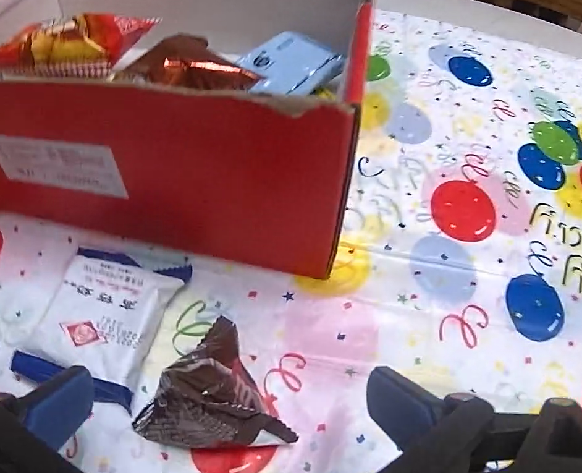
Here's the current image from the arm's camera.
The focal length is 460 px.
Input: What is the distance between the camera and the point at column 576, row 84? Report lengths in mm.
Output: about 388 mm
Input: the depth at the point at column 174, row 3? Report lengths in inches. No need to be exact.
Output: about 13 in
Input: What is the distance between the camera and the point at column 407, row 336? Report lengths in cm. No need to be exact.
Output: about 21 cm
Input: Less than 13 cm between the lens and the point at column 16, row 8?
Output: no
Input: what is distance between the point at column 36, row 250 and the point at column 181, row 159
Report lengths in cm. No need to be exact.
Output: about 12 cm
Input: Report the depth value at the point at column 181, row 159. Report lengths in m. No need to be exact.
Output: about 0.18 m
